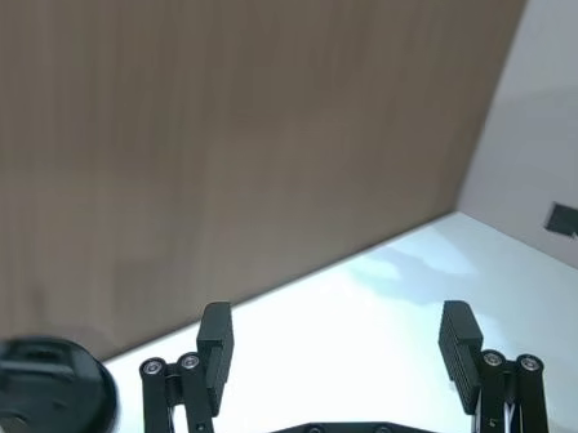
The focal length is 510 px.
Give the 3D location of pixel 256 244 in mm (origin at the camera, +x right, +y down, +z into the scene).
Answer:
(-30, 25, 470)

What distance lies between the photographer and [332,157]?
1.600 ft

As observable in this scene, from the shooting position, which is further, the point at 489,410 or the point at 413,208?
the point at 413,208

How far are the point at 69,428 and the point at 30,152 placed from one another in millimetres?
153

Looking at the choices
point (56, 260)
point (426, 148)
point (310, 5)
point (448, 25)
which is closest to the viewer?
point (56, 260)

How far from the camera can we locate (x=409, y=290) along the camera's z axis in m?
0.633

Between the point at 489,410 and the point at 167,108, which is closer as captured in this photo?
the point at 489,410

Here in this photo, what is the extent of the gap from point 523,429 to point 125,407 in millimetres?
340

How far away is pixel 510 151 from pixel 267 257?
1.489ft

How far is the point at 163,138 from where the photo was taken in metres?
0.352

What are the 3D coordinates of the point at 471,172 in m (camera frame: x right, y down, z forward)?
(0.296, -0.072, 0.805)

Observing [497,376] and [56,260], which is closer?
[497,376]

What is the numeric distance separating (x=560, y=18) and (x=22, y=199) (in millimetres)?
666

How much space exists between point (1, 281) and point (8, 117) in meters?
0.104

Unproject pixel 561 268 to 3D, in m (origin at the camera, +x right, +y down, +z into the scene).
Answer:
(0.420, 0.081, 0.755)

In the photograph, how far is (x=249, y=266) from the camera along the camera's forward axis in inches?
18.81

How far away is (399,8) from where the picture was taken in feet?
1.494

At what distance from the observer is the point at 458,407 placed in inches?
18.38

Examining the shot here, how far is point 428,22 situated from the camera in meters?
0.497

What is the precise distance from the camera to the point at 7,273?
0.320m

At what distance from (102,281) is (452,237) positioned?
57.1 centimetres

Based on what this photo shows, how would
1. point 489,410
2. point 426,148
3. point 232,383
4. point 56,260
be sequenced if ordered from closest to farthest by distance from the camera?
point 489,410 < point 56,260 < point 232,383 < point 426,148

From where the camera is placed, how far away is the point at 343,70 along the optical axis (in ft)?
1.455
